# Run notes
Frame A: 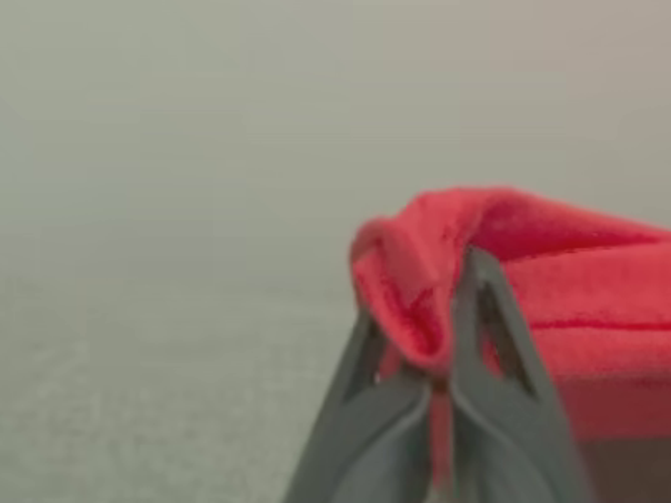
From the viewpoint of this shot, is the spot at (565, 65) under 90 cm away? yep
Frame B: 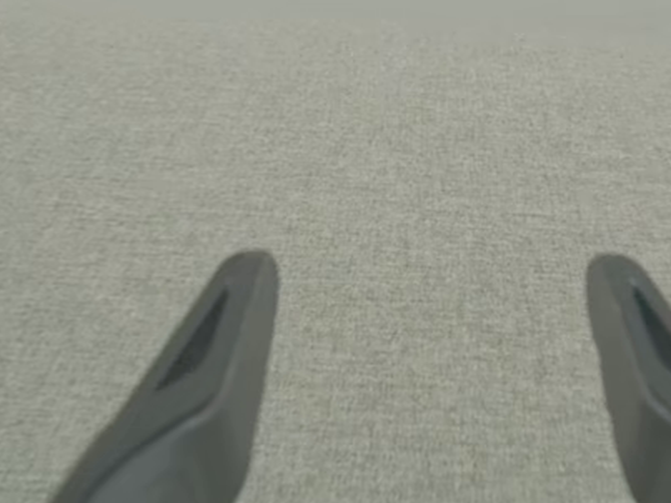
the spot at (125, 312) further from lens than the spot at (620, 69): nope
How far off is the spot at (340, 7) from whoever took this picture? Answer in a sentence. The picture puts the spot at (340, 7) at a depth of 71.1 cm.
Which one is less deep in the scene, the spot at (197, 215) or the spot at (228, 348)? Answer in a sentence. The spot at (197, 215) and the spot at (228, 348) differ in depth, and the closer of them is the spot at (228, 348).
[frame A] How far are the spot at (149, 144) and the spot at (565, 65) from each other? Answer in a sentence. The spot at (565, 65) lies at a distance from the spot at (149, 144) of about 30.0 cm.
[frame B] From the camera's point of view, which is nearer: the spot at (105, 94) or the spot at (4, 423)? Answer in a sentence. Of the spot at (105, 94) and the spot at (4, 423), nearest the camera position is the spot at (4, 423).
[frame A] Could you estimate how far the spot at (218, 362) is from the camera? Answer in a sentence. In camera coordinates, the spot at (218, 362) has a depth of 28.1 cm.
